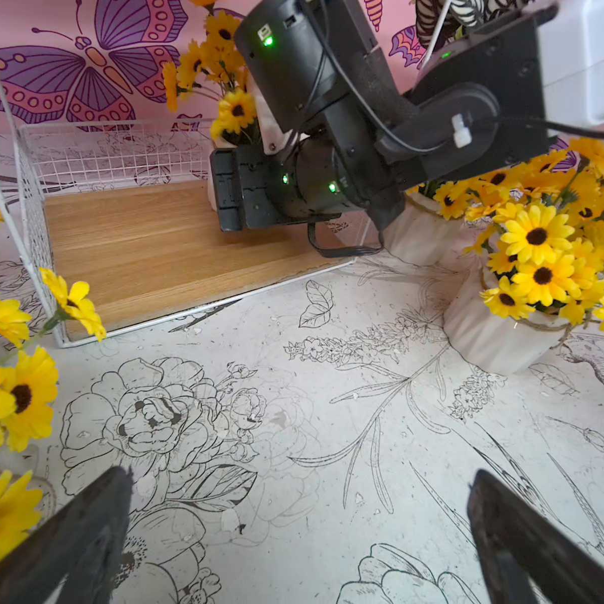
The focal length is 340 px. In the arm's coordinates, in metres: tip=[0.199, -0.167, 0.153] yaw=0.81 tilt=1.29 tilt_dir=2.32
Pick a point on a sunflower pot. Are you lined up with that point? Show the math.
Sunflower pot: pixel (502, 345)
Where the gripper would land if it went straight down: (249, 583)
Error right in the picture: about 0.203 m
Error up in the picture: about 0.156 m
Picture right, in the arm's axes = (cos(yaw), sin(yaw)) = (cos(0.81), sin(0.81)) = (0.689, 0.724)
Picture up, in the arm's axes = (-sin(yaw), cos(yaw)) = (-0.724, 0.689)
Move = error right * picture right + error up * picture up = 0.203 * (0.689, 0.724) + 0.156 * (-0.724, 0.689) = (0.027, 0.254) m
New position = tip + move = (0.199, -0.167) + (0.027, 0.254) = (0.226, 0.087) m
Distance to move = sqrt(0.027^2 + 0.254^2) = 0.255 m
Lined up (within 0.02 m)? 0.255 >= 0.02, so no
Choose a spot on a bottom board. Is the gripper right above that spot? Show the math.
Bottom board: pixel (139, 242)
Where the gripper would land if it went straight down: (249, 583)
Error right in the picture: about -0.140 m
Error up in the picture: about 0.249 m
Picture right, in the arm's axes = (cos(yaw), sin(yaw)) = (cos(0.81), sin(0.81)) = (0.689, 0.724)
Picture up, in the arm's axes = (-sin(yaw), cos(yaw)) = (-0.724, 0.689)
Move = error right * picture right + error up * picture up = -0.140 * (0.689, 0.724) + 0.249 * (-0.724, 0.689) = (-0.277, 0.070) m
New position = tip + move = (0.199, -0.167) + (-0.277, 0.070) = (-0.078, -0.097) m
Distance to move = sqrt((-0.277)^2 + 0.070^2) = 0.286 m
Lined up (within 0.02 m)? 0.286 >= 0.02, so no
